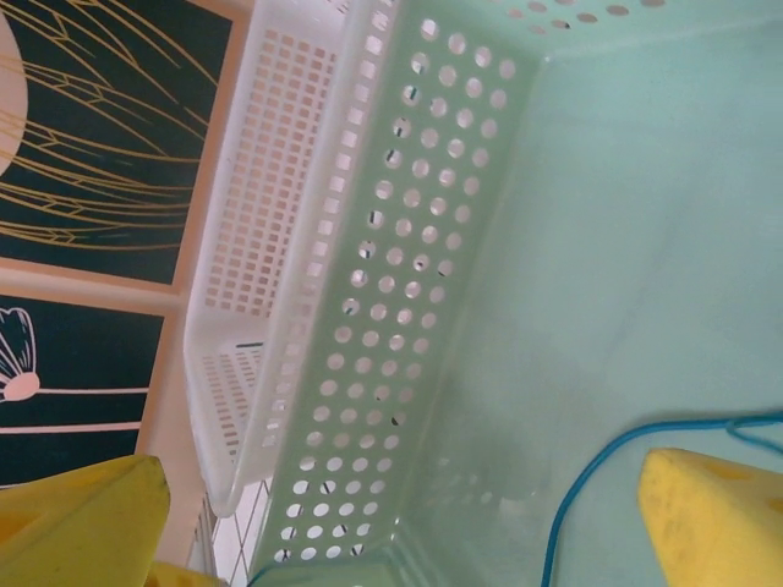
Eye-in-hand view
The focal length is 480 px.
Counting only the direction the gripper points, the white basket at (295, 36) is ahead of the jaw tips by 39.5 centimeters.
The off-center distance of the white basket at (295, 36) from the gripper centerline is 8.5 centimeters to the left.
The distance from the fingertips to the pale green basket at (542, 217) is 16.8 centimeters.
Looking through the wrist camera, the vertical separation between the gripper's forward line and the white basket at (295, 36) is 9.0 centimeters up.
